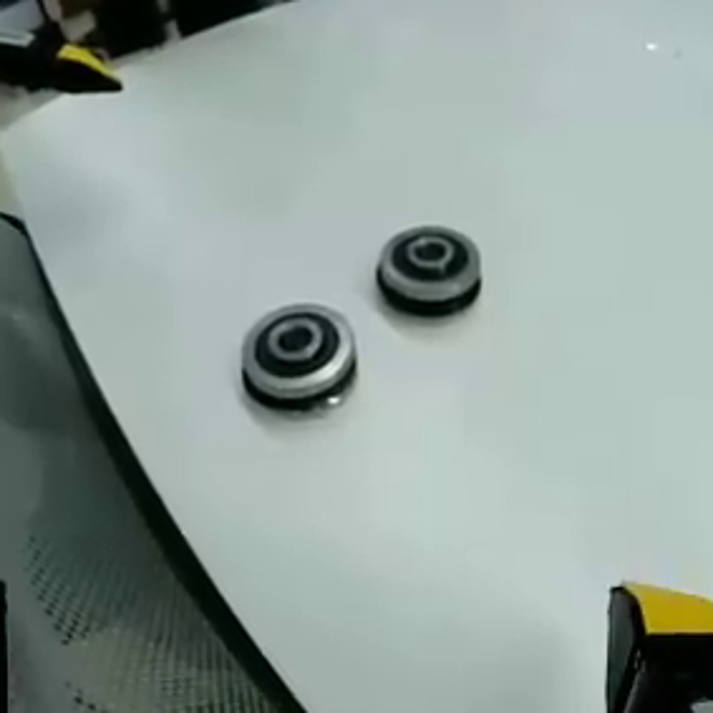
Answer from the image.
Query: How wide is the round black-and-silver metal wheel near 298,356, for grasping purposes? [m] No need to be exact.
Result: I'd say 0.04 metres.
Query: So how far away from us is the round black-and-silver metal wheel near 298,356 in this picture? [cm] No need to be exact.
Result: Somewhere near 19 centimetres.
